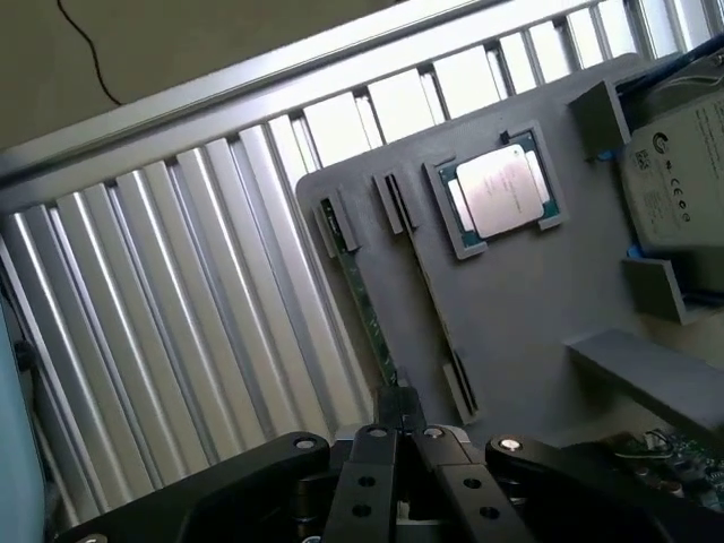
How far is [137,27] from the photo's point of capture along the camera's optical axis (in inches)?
44.93

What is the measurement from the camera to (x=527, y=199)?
0.238 m

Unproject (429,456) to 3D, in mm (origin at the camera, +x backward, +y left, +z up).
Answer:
(-99, -15, -40)

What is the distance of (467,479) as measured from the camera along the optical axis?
0.280 feet

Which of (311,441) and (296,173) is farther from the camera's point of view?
(296,173)

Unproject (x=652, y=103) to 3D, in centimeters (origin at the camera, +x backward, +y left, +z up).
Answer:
(-20.0, -13.2, 7.9)

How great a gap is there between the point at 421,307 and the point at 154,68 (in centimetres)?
118.8

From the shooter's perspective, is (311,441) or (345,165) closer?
(311,441)

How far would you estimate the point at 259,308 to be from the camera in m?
0.273

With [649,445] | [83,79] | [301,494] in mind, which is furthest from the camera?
[83,79]

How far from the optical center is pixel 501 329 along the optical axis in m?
0.259

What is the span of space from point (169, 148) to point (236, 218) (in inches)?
2.31

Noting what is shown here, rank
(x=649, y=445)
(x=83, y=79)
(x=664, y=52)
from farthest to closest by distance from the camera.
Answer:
1. (x=83, y=79)
2. (x=664, y=52)
3. (x=649, y=445)

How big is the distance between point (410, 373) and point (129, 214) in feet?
0.643

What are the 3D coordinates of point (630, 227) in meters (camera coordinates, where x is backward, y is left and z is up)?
(-0.251, -0.153, 0.028)

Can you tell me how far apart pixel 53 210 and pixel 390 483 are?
0.285 meters

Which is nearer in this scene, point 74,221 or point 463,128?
point 463,128

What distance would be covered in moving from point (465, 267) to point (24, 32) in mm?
1455

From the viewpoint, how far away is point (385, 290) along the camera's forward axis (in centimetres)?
26.0

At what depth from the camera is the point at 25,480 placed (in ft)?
0.809

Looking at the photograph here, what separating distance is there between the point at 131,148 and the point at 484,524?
27.9 centimetres

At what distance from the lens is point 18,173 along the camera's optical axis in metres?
0.272

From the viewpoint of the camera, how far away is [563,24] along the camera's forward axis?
252mm
